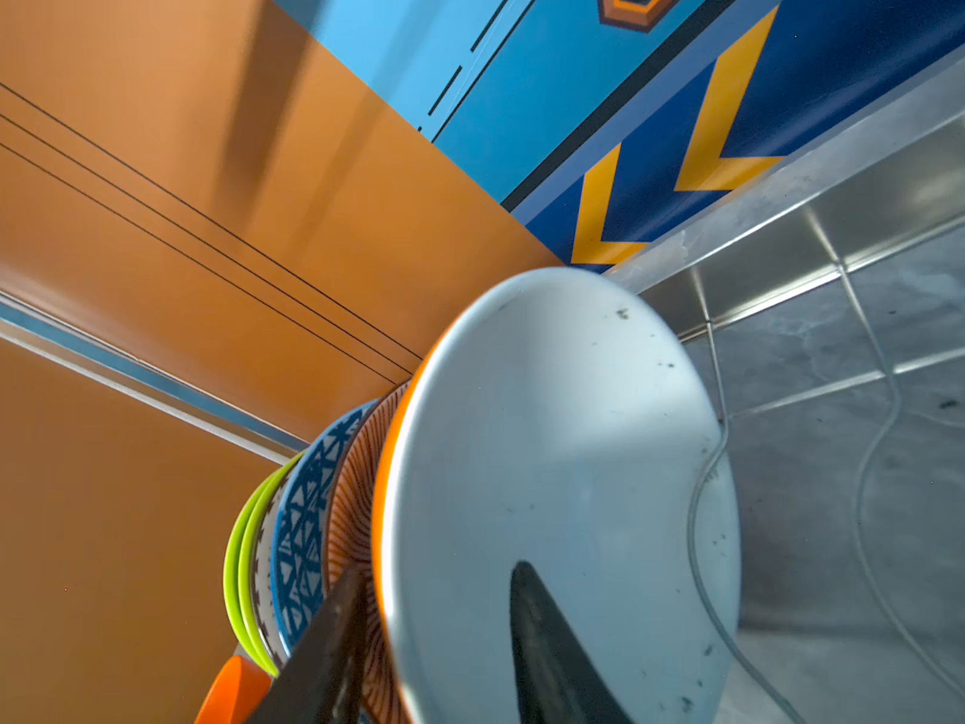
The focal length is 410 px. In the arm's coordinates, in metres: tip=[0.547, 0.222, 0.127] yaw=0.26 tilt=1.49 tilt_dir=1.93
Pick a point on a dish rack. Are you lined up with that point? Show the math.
Dish rack: at (838, 292)
Going straight down, the gripper lands at: (598, 658)
Error right in the image ≈ 0.115 m
Error up in the image ≈ 0.096 m
Image right, in the arm's axes = (cos(yaw), sin(yaw)) = (cos(0.26), sin(0.26)) = (0.966, 0.257)
Image up, in the arm's axes = (-sin(yaw), cos(yaw)) = (-0.257, 0.966)
Move = error right · image right + error up · image up = 0.115 · (0.966, 0.257) + 0.096 · (-0.257, 0.966) = (0.086, 0.122) m
Target = tip + move = (0.547, 0.222) + (0.086, 0.122) = (0.633, 0.344) m
Distance to move = √(0.086² + 0.122²) = 0.149 m
Lined up (within 0.02 m)? 0.149 ≥ 0.02, so no
